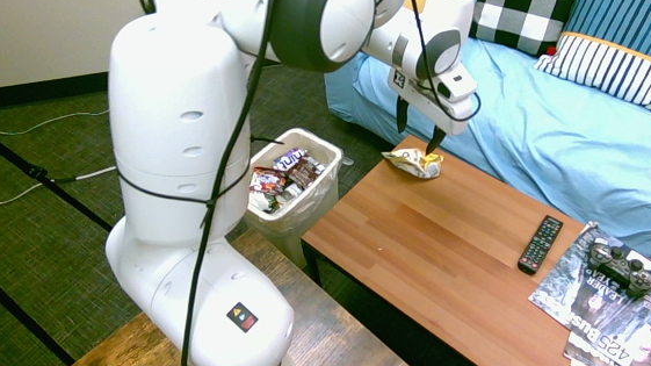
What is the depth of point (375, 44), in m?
0.732
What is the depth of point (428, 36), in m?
0.691
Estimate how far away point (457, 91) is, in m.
0.802
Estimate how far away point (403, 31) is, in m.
0.703
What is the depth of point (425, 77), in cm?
72.7
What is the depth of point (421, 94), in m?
0.885
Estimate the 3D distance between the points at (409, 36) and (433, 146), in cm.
29.5
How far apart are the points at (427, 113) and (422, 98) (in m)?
0.031
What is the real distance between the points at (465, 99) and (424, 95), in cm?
8.8
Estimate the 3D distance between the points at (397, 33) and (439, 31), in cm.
6.4
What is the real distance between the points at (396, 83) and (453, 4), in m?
0.244
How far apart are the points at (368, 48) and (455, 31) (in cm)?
14.2
